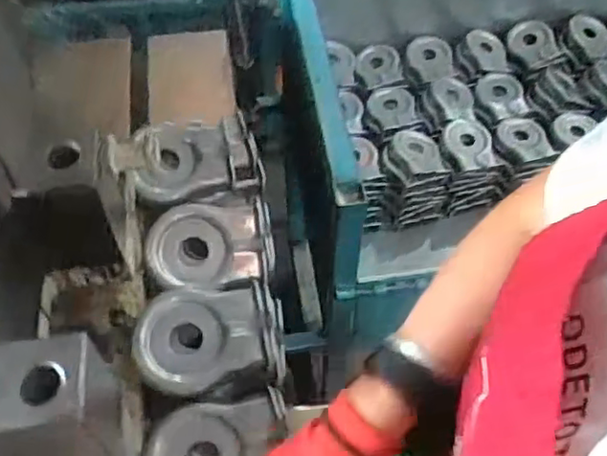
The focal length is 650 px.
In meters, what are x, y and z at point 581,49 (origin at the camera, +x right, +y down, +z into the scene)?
(0.496, -0.318, 1.158)

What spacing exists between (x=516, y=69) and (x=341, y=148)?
349 millimetres

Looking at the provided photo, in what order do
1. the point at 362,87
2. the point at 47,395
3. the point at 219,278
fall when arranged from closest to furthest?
the point at 47,395, the point at 219,278, the point at 362,87

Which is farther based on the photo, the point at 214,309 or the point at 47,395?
the point at 214,309

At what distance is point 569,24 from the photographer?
116.2 cm

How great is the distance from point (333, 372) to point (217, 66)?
1.772 feet

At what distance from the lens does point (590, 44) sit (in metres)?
1.16

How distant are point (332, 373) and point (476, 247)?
707 millimetres

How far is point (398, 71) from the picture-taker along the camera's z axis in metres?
1.21

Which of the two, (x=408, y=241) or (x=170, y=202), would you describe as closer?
(x=170, y=202)

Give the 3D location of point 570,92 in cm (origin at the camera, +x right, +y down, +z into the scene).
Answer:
(47.3, -24.1, 115.3)

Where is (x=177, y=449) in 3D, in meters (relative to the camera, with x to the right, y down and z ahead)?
(-0.106, 0.187, 0.548)

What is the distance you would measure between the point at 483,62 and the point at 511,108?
0.348 feet

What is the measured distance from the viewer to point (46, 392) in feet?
1.30

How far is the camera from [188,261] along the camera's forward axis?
0.67 m

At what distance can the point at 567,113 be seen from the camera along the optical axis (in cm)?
112.4

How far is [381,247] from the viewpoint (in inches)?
46.19

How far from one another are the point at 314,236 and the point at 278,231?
9.5 cm

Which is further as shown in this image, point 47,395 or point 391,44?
point 391,44

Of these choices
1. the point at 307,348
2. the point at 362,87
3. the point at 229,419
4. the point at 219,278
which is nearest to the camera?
the point at 229,419

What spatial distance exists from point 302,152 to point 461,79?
1.371ft

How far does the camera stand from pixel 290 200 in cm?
155.1

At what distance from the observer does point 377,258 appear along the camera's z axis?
1177 millimetres
